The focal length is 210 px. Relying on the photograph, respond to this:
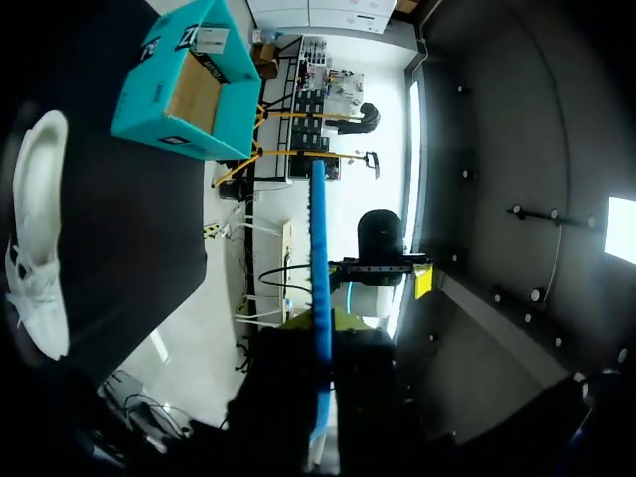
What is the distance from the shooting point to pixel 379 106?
283.2 cm

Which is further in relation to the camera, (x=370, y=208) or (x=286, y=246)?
(x=370, y=208)

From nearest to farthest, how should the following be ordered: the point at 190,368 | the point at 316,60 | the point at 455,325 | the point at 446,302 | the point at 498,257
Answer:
the point at 190,368 → the point at 498,257 → the point at 316,60 → the point at 455,325 → the point at 446,302

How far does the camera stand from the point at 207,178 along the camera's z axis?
1.816 metres

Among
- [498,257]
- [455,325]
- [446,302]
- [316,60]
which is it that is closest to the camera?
[498,257]

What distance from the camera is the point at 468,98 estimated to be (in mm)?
2183

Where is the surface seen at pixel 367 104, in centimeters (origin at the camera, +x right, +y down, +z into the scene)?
(52.5, -152.4, 210.8)

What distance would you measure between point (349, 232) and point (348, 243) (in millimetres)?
185

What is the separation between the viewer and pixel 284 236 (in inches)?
103.98

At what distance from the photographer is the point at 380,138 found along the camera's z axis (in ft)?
9.585

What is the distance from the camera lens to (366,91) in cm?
277.2

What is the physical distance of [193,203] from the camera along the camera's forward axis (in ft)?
1.727

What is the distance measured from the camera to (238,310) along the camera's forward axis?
2.867 meters

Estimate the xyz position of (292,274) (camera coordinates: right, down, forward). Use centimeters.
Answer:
(-47.2, 64.6, 321.7)

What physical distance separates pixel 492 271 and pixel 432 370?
87.34 inches

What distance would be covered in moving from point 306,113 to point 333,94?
91.2 cm

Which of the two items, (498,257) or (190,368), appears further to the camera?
(498,257)

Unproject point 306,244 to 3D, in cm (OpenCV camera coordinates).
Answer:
(-24.4, 17.2, 314.5)

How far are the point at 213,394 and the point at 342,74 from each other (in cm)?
488.1

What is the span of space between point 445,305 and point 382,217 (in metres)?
3.548

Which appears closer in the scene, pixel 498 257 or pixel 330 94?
pixel 498 257

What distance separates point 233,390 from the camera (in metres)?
2.236

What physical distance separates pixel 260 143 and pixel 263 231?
52.71 inches
